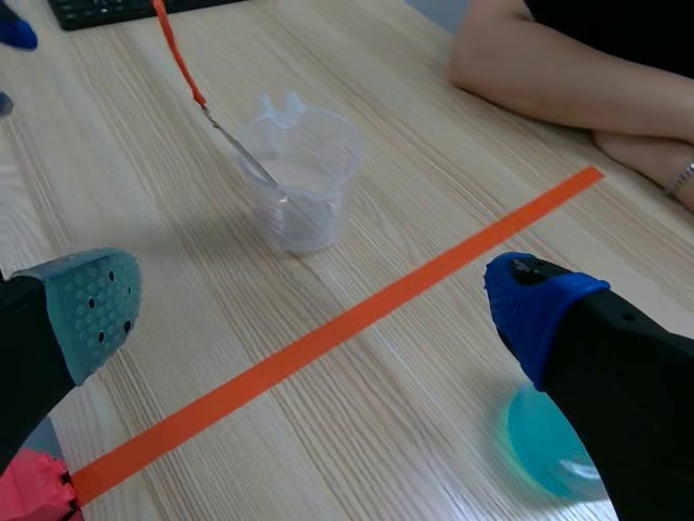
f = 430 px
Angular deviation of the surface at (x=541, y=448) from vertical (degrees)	5°
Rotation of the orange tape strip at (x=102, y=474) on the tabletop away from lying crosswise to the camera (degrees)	35°
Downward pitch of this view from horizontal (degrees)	55°
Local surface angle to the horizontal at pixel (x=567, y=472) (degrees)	82°
